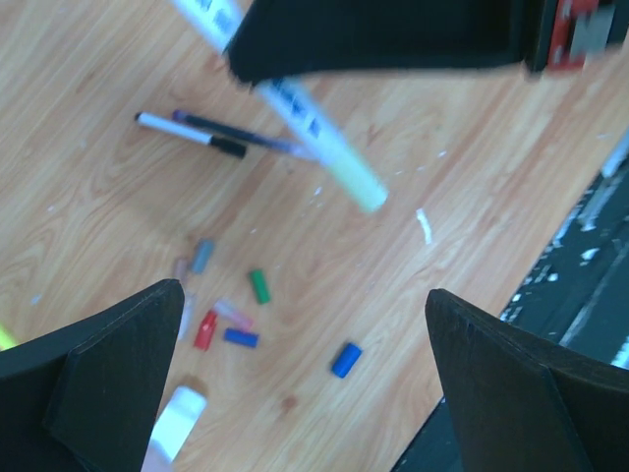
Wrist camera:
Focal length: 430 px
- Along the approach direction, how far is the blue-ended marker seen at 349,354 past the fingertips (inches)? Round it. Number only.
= 3
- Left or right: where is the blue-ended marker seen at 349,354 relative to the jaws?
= right
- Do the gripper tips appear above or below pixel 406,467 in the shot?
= above
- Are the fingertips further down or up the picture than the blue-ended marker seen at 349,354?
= up
